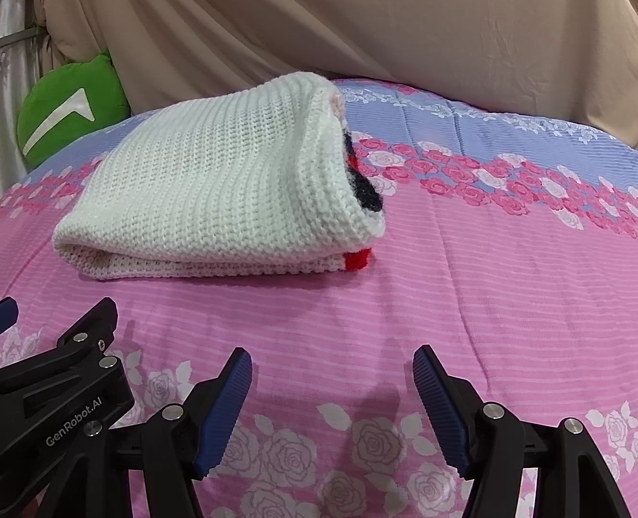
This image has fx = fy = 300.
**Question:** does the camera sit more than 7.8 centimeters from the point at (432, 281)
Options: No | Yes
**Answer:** Yes

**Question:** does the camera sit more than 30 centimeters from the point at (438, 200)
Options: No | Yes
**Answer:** No

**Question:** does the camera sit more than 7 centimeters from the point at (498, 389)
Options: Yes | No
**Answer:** Yes

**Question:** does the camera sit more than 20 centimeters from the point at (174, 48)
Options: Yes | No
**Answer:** Yes

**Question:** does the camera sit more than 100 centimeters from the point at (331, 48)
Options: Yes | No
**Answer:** No

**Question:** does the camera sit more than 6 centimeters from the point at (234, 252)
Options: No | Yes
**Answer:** Yes

